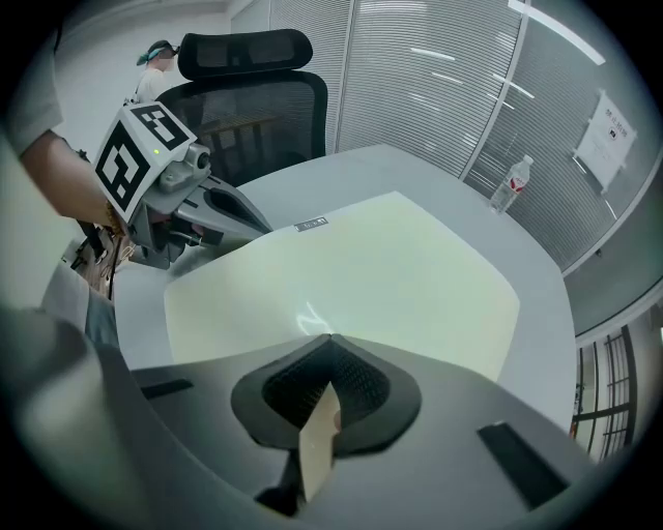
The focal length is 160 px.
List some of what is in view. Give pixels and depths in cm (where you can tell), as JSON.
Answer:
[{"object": "cover", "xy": [352, 274], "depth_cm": 14.6}, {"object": "black office chair", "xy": [250, 94]}, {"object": "water bottle", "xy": [513, 185]}]

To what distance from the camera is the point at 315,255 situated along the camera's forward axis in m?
0.154

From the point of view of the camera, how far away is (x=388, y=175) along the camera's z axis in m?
0.391

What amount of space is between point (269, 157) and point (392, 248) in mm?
465

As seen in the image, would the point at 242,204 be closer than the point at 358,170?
Yes

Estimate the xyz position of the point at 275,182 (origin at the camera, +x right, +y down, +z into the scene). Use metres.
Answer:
(-0.129, -0.175, 0.311)

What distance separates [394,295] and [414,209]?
13.6 centimetres

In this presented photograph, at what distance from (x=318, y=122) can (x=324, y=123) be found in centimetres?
2.5

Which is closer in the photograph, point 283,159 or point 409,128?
point 283,159

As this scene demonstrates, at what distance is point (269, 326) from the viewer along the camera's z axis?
125 millimetres

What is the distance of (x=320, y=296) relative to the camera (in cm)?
13.7

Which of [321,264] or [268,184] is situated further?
[268,184]

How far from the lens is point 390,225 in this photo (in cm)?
18.1

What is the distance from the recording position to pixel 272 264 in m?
0.148

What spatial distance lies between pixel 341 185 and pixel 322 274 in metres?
0.256

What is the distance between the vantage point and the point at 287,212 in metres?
0.258

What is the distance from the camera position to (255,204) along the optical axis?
0.862ft

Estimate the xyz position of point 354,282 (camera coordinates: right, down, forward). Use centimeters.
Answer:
(1.9, 1.8, 14.3)
